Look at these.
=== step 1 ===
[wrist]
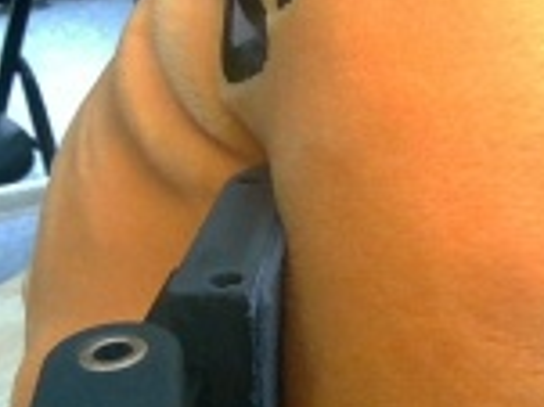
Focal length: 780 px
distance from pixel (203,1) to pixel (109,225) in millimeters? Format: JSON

{"result_mm": 37}

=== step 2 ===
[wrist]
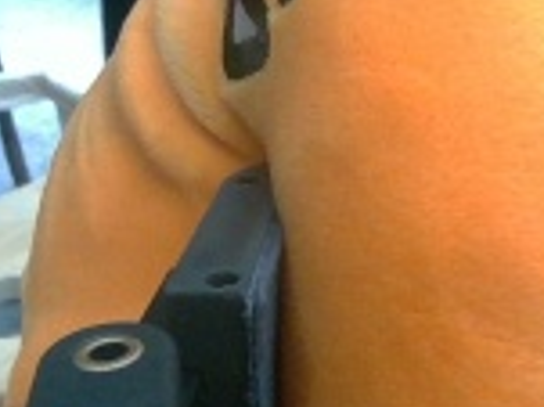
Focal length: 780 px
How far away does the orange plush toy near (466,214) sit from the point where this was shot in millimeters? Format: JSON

{"result_mm": 76}

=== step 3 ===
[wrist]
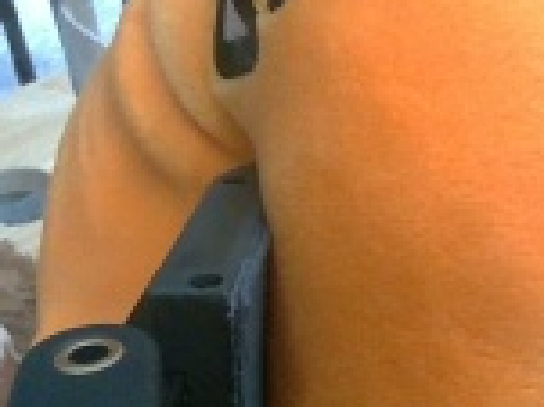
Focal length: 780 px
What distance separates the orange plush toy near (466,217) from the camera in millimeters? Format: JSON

{"result_mm": 74}

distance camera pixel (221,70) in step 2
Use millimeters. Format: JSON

{"result_mm": 109}

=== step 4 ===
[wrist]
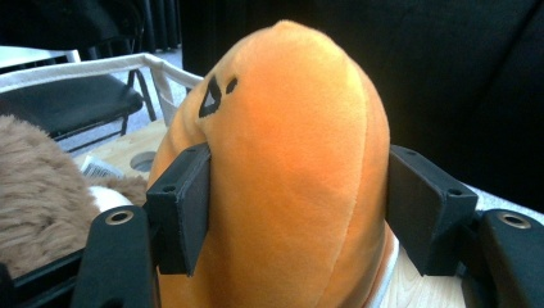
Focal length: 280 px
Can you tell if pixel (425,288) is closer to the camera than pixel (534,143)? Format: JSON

{"result": true}

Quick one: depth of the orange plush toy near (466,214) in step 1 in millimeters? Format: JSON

{"result_mm": 76}

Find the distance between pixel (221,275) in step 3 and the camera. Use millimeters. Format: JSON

{"result_mm": 79}

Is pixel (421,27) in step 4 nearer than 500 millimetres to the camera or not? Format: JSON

{"result": false}

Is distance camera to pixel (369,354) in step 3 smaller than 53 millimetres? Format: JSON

{"result": false}

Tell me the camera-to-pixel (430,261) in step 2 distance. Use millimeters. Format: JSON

{"result_mm": 77}

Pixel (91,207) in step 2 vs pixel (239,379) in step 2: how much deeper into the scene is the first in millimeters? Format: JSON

{"result_mm": 48}

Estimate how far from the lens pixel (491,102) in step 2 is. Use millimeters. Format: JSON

{"result_mm": 75}

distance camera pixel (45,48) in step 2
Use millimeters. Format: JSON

{"result_mm": 1917}

